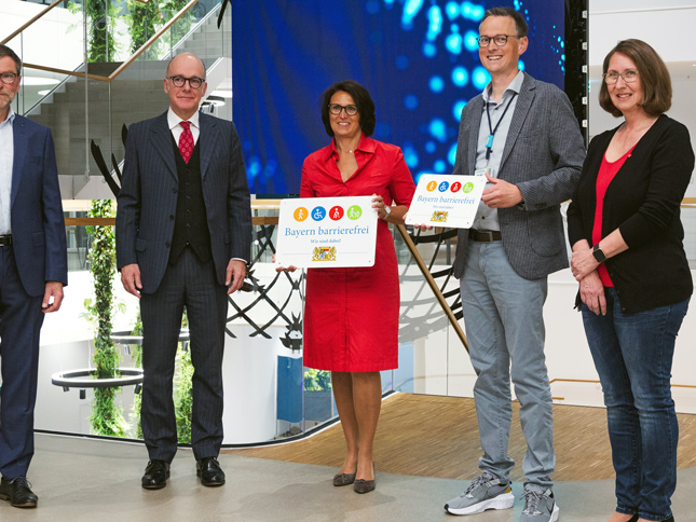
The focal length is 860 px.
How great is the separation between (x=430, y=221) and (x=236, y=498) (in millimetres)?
1232

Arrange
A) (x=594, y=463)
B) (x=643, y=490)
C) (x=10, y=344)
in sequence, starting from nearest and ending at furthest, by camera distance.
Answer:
(x=643, y=490)
(x=10, y=344)
(x=594, y=463)

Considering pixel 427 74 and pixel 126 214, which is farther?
pixel 427 74

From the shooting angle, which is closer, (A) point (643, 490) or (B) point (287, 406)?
(A) point (643, 490)

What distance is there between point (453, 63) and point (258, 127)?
103 centimetres

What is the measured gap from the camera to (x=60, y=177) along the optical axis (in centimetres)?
866

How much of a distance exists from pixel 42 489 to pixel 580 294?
2114 millimetres

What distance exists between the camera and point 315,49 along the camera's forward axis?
4.20 meters

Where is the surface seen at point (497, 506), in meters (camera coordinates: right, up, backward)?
(0.52, -0.85, -2.99)

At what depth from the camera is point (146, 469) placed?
329cm

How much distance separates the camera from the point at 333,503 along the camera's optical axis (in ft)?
10.1

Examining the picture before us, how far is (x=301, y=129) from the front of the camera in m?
4.24

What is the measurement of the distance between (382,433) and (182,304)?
135cm

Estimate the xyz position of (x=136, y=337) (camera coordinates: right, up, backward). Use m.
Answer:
(-1.42, -0.51, -5.69)

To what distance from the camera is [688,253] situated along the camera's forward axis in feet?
39.0

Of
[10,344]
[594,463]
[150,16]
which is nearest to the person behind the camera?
[10,344]

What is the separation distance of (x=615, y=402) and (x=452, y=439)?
1484mm

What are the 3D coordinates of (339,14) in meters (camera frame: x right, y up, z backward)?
(-0.04, 1.19, -4.16)

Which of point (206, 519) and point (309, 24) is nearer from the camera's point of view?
point (206, 519)

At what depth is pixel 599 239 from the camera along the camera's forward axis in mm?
2645

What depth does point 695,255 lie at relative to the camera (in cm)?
1196

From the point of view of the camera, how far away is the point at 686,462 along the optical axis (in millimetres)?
3651

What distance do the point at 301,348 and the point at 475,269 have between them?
1.67 metres
